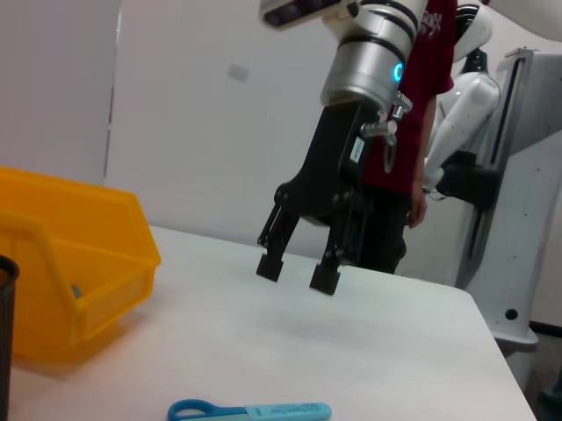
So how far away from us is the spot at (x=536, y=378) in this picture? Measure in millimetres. 2308
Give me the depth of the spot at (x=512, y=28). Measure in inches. 98.1
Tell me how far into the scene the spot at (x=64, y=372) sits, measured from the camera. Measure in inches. 16.4
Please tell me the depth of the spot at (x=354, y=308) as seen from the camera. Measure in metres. 0.646
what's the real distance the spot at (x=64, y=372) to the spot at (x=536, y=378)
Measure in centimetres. 235.5
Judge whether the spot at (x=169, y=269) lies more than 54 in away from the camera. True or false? false
